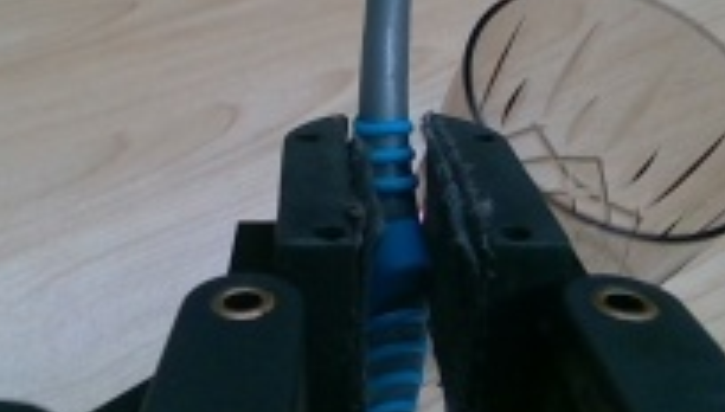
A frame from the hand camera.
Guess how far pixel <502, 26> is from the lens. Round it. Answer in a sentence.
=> It's roughly 8 inches from the lens.
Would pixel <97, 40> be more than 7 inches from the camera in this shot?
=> yes
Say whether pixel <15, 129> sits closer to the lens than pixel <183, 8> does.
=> yes
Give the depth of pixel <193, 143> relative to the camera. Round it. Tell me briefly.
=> 11 inches.
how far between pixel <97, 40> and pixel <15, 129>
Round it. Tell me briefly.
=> Somewhere around 2 inches.
